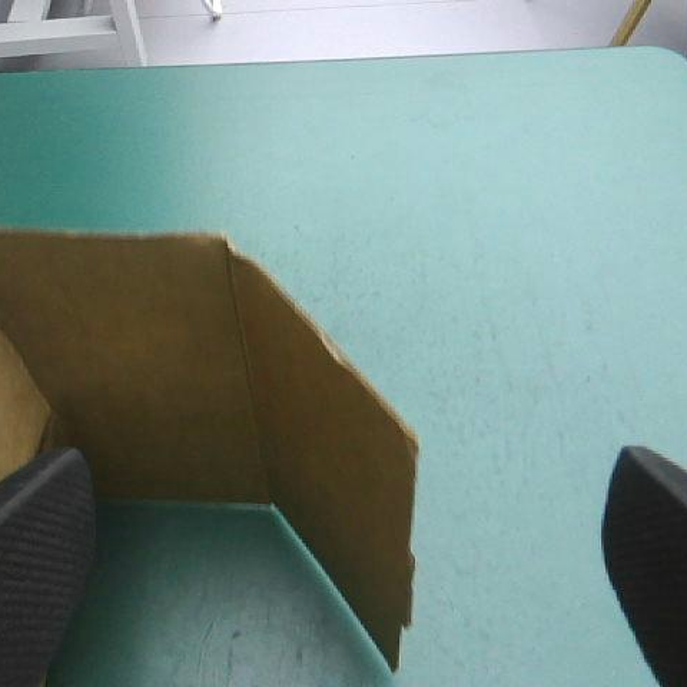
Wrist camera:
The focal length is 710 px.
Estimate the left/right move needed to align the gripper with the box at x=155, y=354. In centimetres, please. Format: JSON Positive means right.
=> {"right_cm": -7.9}
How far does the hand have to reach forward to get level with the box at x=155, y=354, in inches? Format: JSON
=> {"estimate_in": 6.8}
